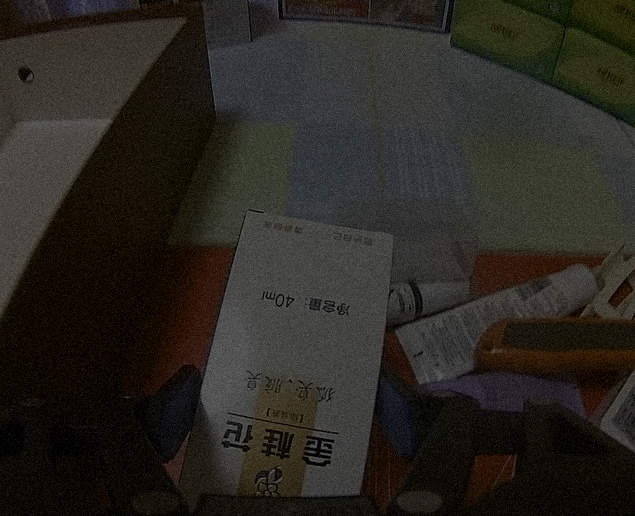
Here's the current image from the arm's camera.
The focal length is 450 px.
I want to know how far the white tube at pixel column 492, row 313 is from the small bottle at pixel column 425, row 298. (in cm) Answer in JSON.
{"result_cm": 4.6}
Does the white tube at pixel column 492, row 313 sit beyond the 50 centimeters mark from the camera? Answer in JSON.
{"result": false}
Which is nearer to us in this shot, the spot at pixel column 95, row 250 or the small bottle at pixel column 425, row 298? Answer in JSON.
{"result": "spot at pixel column 95, row 250"}
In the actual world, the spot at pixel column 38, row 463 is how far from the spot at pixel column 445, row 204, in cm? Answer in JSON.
{"result_cm": 32.0}
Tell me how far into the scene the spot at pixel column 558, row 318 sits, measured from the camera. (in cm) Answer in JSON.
{"result_cm": 25.6}
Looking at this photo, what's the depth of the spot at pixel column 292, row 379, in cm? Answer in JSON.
{"result_cm": 13.9}
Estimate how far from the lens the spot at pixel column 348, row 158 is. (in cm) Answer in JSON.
{"result_cm": 36.6}
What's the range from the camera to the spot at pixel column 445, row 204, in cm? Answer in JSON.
{"result_cm": 33.5}
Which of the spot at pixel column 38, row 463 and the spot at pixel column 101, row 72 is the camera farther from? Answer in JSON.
{"result": "spot at pixel column 101, row 72"}
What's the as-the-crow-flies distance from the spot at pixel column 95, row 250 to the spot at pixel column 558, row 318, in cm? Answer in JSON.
{"result_cm": 27.2}
